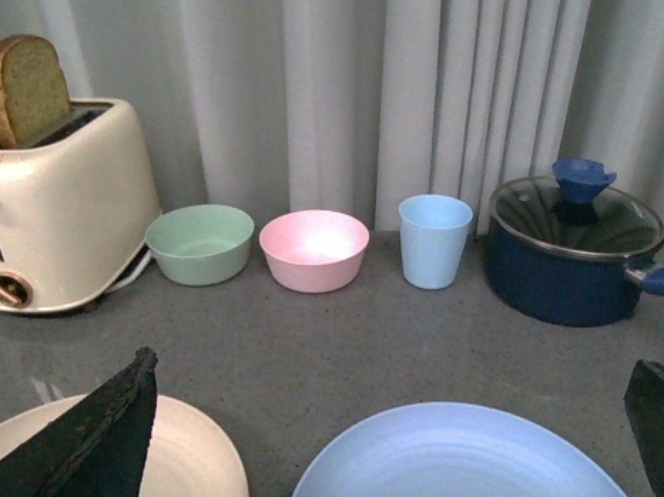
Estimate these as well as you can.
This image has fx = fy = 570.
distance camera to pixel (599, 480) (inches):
14.5
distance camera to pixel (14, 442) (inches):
15.8
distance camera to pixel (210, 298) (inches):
23.0
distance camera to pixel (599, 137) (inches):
25.0
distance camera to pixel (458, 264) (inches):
23.4
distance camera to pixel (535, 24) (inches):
21.8
